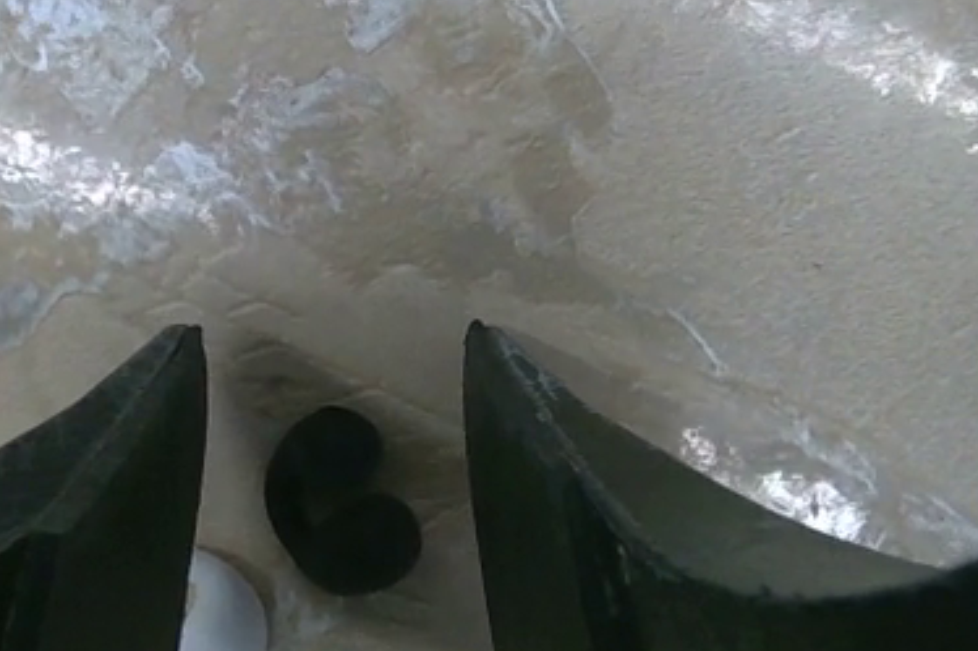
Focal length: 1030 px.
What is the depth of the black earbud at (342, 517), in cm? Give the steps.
Real size ≈ 2.8 cm
Edge pixels: (300, 422), (374, 589)
Size in the image = √((374 - 300)² + (589 - 422)²) = 183 px
Depth = focal length × real size / size in the image = 1030 × 2.8 / 183 = 15.8 cm
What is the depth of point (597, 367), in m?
0.15
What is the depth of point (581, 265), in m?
0.15
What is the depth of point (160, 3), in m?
0.15
